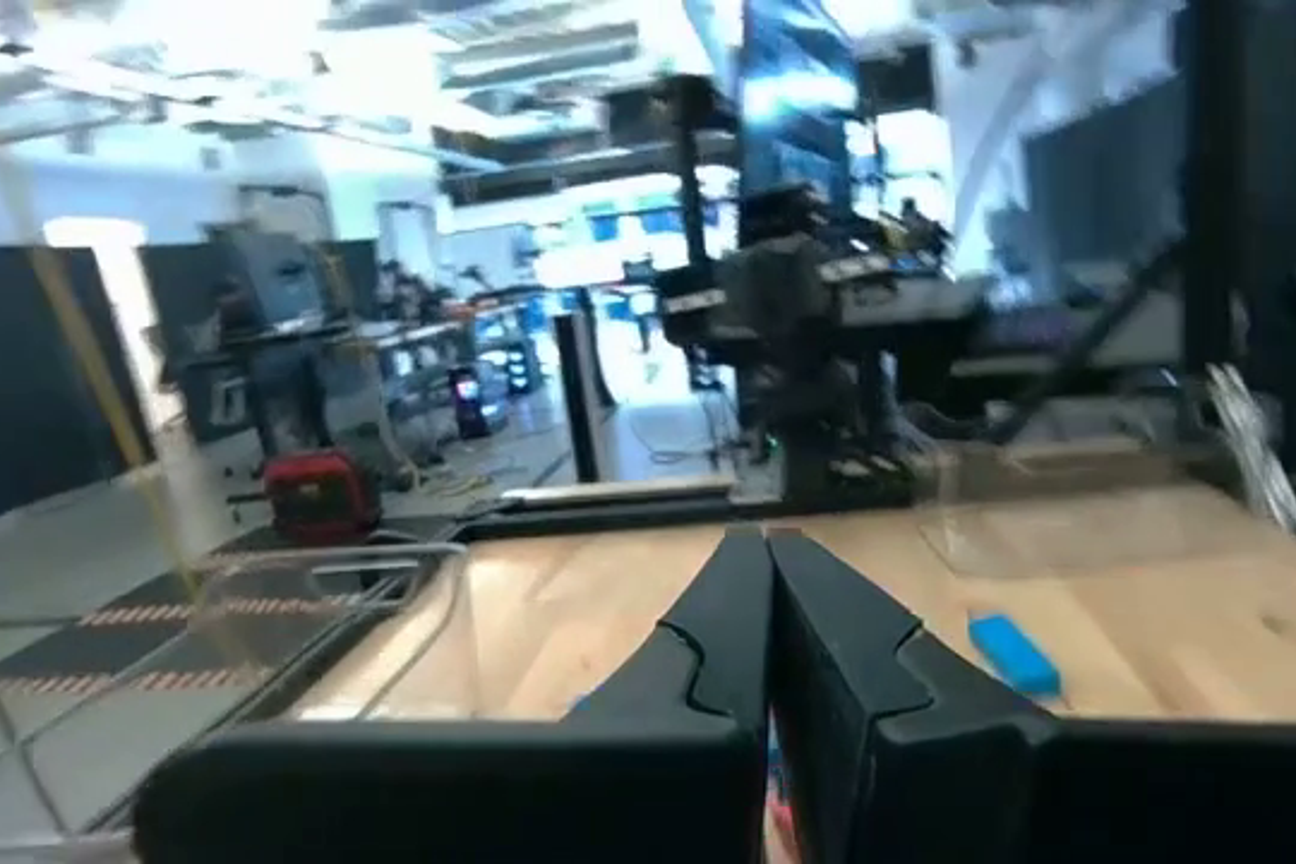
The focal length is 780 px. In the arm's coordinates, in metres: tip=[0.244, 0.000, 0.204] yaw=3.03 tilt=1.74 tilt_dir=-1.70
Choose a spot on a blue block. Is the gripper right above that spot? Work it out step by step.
Blue block: pixel (1004, 644)
Going straight down, the gripper lands: below the picture
Offset right in the picture ≈ 0.153 m
Offset up in the picture ≈ 0.329 m
Picture right, in the arm's axes = (cos(yaw), sin(yaw)) = (cos(3.03), sin(3.03)) = (-0.994, 0.111)
Picture up, in the arm's axes = (-sin(yaw), cos(yaw)) = (-0.111, -0.994)
Move = offset right × picture right + offset up × picture up = 0.153 × (-0.994, 0.111) + 0.329 × (-0.111, -0.994) = (-0.189, -0.310) m
Target = tip + move = (0.244, 0.000) + (-0.189, -0.310) = (0.055, -0.310) m
Distance to move = √((-0.189)² + (-0.310)²) = 0.363 m
Lined up (within 0.02 m)? 0.363 ≥ 0.02, so no
